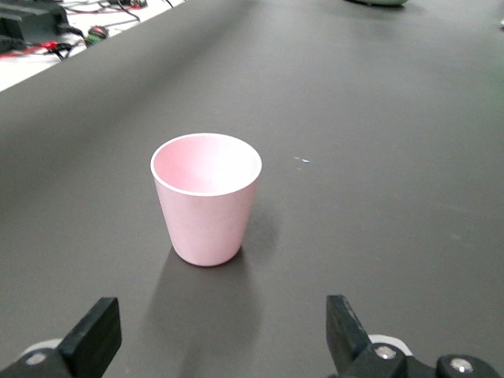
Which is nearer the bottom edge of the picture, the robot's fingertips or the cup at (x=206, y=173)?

The robot's fingertips are closer to the bottom edge than the cup at (x=206, y=173).

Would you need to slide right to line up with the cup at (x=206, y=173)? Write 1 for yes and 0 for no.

0

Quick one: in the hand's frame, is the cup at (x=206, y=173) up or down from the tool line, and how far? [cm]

Roughly 6.1 cm up.

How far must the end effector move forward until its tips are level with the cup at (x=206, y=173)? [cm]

Around 12.9 cm forward.

